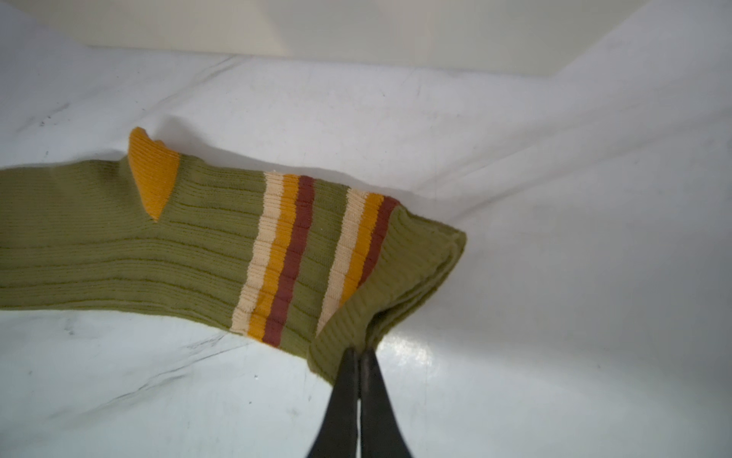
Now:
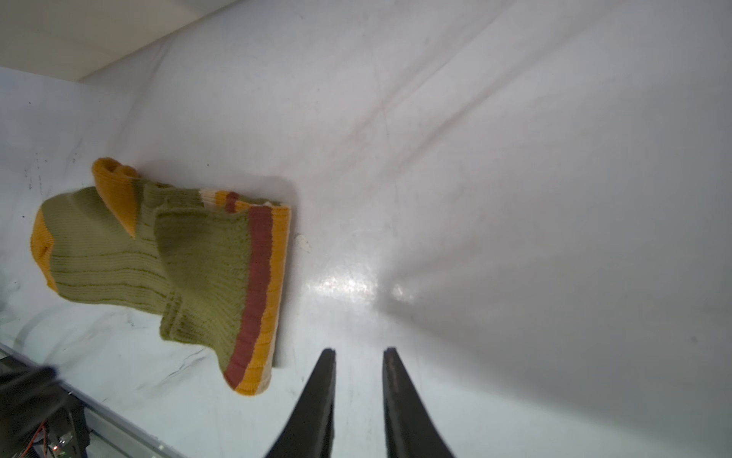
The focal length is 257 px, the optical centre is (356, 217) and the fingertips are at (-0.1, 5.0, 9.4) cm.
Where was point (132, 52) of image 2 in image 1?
[189, 49]
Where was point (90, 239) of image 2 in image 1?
[65, 225]
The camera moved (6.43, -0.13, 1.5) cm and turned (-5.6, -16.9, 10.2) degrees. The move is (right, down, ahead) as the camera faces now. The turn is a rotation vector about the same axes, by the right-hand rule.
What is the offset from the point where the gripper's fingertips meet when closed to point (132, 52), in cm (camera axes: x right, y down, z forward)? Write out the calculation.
Same point in image 1: (189, 49)
Lens distortion: small
With the camera's turn undone = (189, 49) rotated by (5.6, 16.9, -10.2) degrees = (250, 63)
Shift in x = 250 - 132 = 118 px
Pixels from centre = 250 - 356 = -106 px
Depth = (focal length * move right - pixels from centre * move ahead) / shift = (257 * 6.43 - (-106) * 1.5) / 118 = (1652.51 - (-159)) / 118 = 1811.51 / 118 = 15.4 cm
Right of the camera ≈ -13.5 cm
Down from the camera ≈ -9.3 cm
Offset = (right, down, depth) - fingertips = (-13.5, -9.3, 15.4) - (-0.1, 5.0, 9.4) = (-13.4, -14.3, 6.0) cm
Is that point where the fingertips would close? no
